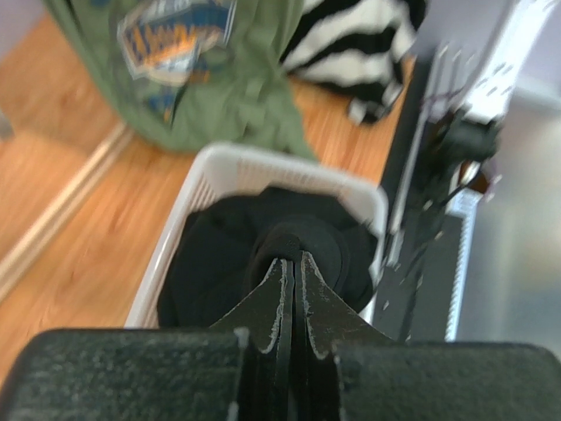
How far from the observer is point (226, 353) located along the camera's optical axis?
0.03 meters

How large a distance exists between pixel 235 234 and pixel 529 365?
1.478 ft

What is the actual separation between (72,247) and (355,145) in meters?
0.48

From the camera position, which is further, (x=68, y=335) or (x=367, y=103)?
(x=367, y=103)

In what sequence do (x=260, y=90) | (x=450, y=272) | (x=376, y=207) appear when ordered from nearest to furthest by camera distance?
(x=376, y=207) < (x=450, y=272) < (x=260, y=90)

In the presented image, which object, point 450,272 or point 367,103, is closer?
point 450,272

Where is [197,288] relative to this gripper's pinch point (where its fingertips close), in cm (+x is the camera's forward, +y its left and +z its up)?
(29.7, 10.2, -7.1)

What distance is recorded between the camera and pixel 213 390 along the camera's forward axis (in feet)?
0.10

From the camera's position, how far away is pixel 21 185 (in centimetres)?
59.6

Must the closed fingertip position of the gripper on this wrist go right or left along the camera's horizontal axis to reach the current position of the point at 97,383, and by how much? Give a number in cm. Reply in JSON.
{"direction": "left", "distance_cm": 2.1}

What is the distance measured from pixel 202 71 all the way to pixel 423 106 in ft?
1.37

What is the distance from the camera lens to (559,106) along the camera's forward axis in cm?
74.8

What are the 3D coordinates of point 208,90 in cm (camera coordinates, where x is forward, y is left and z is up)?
(61.3, 11.4, 19.2)

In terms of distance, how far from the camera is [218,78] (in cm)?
62.0

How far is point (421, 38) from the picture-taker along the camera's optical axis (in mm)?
788

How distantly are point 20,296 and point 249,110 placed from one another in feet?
1.40

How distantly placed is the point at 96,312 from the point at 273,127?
15.15 inches

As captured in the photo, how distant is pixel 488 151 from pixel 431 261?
0.18 metres

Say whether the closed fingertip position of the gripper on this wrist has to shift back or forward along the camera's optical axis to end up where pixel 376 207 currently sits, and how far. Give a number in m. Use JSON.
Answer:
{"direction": "forward", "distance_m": 0.361}

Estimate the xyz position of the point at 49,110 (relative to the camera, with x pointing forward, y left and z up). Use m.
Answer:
(0.656, 0.390, 0.168)

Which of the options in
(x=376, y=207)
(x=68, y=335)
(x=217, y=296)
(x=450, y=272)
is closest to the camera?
(x=68, y=335)

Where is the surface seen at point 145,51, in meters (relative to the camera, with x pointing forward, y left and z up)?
(0.521, 0.183, 0.215)

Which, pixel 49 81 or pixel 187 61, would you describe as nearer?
pixel 187 61

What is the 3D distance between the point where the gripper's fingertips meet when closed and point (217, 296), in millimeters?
305

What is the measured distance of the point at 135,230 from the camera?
0.58m

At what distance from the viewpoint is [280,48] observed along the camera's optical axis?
0.61 meters

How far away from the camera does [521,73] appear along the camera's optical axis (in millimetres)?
759
